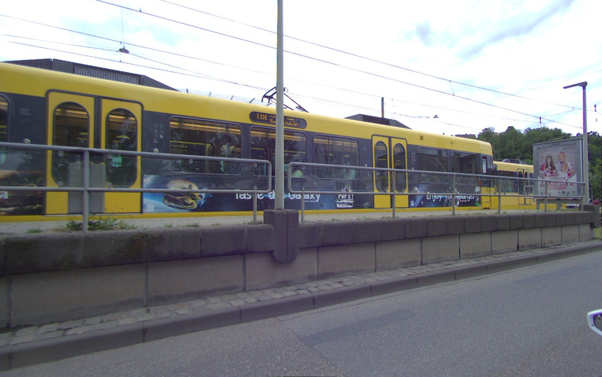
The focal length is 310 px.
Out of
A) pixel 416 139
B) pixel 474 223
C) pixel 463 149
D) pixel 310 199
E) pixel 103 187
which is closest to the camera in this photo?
pixel 103 187

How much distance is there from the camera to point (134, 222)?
461cm

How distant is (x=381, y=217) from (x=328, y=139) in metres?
5.40

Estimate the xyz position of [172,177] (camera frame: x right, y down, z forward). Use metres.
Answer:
(-2.57, -0.25, 6.09)

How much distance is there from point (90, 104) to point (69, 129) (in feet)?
8.62

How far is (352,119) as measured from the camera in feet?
27.9

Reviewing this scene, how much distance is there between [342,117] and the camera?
8415mm

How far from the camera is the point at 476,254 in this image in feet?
22.5

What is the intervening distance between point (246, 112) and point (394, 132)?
4636mm

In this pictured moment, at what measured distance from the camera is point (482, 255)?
6755 millimetres

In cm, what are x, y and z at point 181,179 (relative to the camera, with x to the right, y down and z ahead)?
(-242, -22, 616)

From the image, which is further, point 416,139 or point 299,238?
point 416,139

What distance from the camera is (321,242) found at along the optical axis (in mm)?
4745

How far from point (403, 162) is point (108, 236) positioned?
8.07 meters

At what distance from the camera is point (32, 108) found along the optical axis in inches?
200

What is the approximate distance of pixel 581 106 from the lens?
33.9 feet

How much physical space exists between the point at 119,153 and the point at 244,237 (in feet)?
5.76

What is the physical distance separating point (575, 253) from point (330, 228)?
7442 millimetres

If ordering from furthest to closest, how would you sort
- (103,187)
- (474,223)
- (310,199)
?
(310,199), (474,223), (103,187)

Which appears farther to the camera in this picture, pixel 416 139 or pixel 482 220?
pixel 416 139

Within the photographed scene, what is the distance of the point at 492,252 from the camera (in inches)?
284

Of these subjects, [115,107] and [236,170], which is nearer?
[115,107]

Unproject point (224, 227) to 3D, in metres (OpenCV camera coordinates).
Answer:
(-1.02, 0.46, 3.97)
